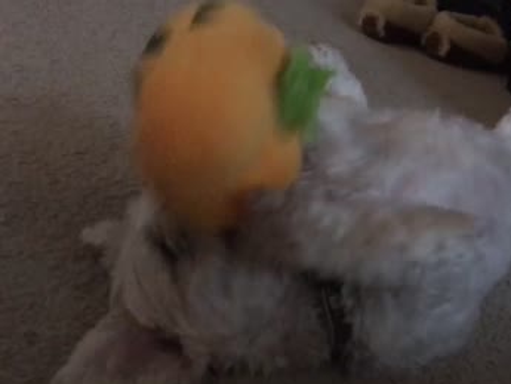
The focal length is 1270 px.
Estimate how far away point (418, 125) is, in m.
0.948
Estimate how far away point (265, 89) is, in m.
0.815
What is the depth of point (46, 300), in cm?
99.5
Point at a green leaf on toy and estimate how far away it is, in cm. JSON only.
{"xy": [301, 94], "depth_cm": 84.0}
